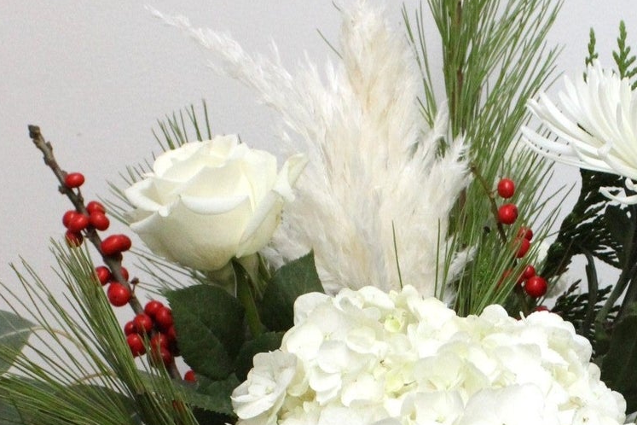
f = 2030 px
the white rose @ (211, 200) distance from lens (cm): 77.7
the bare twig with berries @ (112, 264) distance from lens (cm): 80.4
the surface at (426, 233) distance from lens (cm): 80.3
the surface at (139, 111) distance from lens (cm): 109.2
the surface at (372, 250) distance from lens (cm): 80.7
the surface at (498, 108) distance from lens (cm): 90.5
